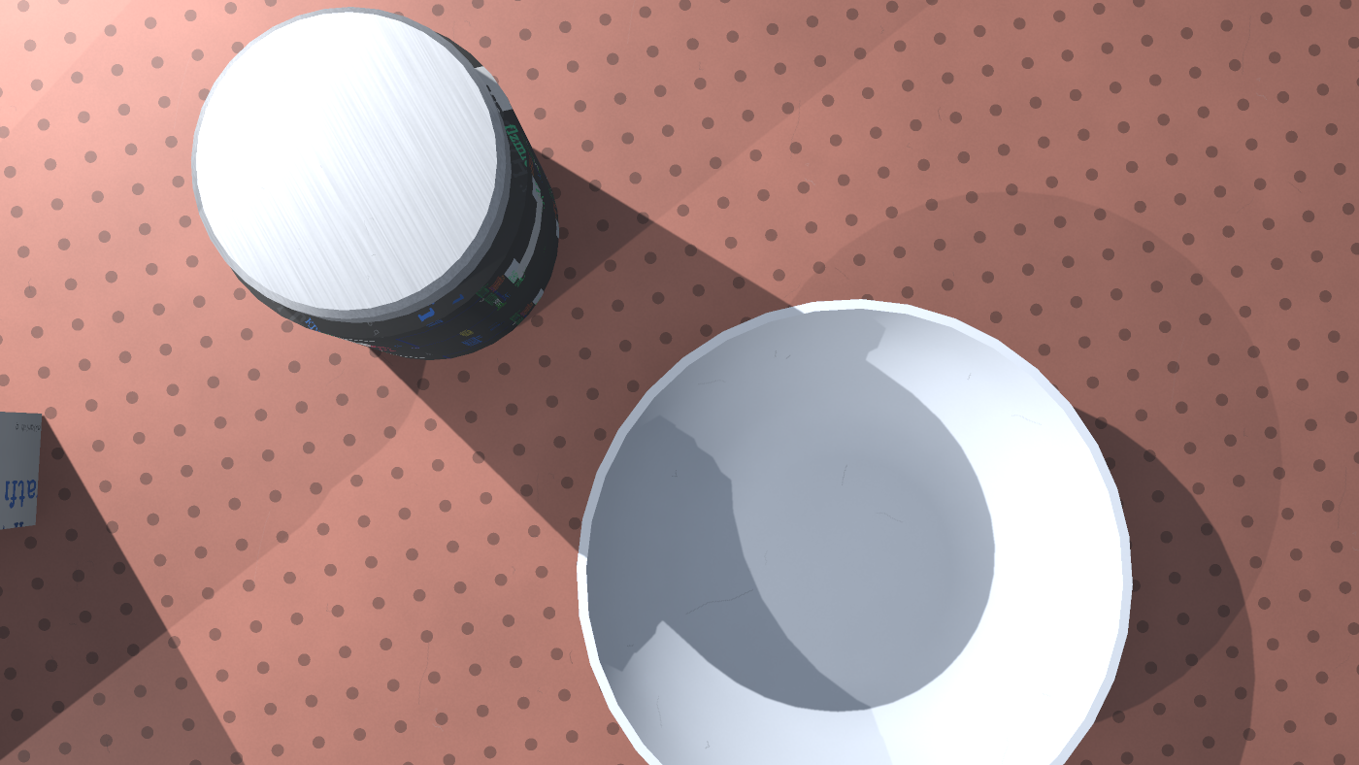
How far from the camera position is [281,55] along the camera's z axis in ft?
1.100

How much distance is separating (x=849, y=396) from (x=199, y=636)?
0.233m

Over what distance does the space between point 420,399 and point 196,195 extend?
0.133 meters

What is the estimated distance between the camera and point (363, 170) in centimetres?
33.4

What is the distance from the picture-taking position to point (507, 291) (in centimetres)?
38.6

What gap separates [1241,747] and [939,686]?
105mm

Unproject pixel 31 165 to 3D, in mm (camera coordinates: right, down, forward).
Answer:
(-222, -74, 455)

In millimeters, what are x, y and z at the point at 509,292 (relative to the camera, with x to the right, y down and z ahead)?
(-50, -26, 390)

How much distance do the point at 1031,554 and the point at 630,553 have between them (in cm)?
13.2

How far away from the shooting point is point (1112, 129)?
457 mm

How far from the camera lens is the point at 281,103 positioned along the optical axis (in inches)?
13.17

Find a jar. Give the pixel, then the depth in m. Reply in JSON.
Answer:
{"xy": [375, 185], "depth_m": 0.334}

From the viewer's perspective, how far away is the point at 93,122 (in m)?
0.456

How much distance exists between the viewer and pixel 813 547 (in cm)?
44.6

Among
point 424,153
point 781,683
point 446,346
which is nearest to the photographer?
point 424,153

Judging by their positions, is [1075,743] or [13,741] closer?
[1075,743]

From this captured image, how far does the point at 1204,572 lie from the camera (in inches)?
17.71

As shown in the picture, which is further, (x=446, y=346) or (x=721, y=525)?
(x=721, y=525)
